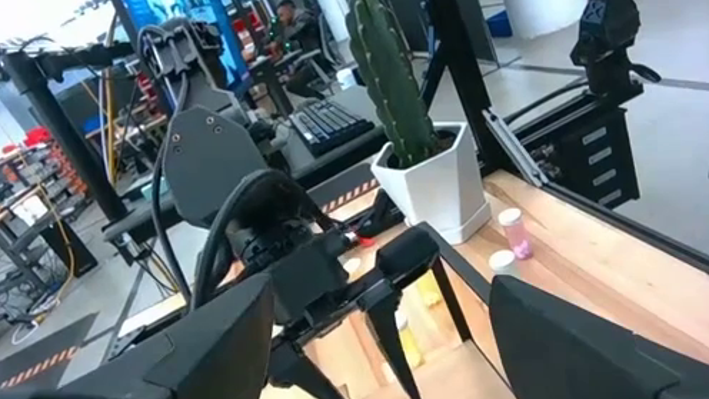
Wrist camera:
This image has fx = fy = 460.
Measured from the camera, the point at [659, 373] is 62 millimetres away.
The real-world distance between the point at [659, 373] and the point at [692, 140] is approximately 2462 millimetres.
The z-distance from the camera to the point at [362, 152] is 1049 millimetres.
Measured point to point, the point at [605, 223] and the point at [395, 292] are 373 millimetres apart.
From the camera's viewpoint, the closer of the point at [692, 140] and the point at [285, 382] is the point at [285, 382].
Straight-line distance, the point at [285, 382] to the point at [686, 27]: 3790 millimetres.
